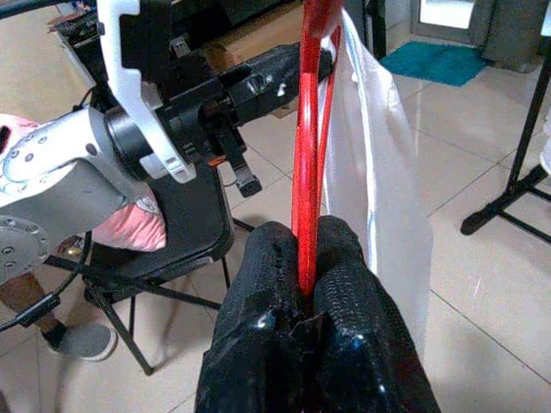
| more remote of point (149, 119) and point (352, 242) | Point (149, 119) |
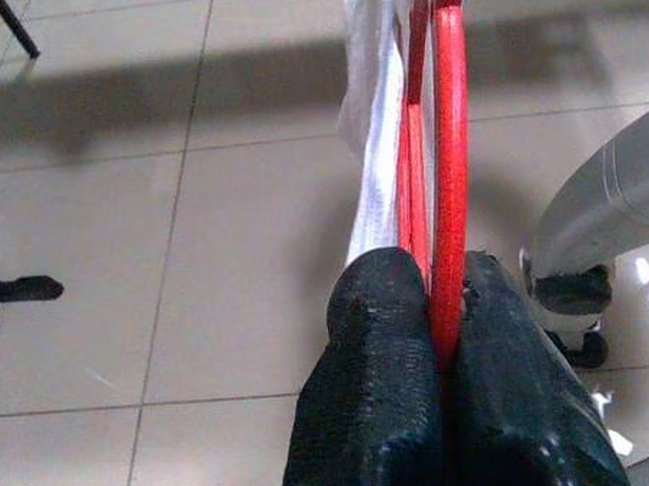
| more remote of point (26, 56) and point (109, 342) | Point (26, 56) |
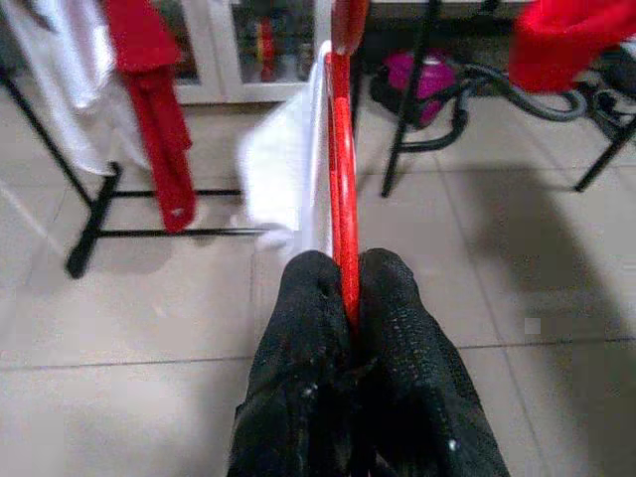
| more remote of point (625, 334) and point (124, 178) | Point (124, 178) |
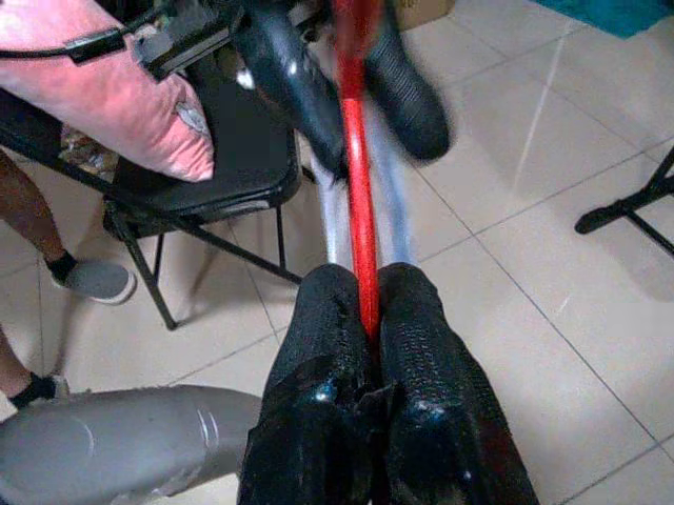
| more remote of point (142, 409) and point (553, 323) | Point (553, 323) |
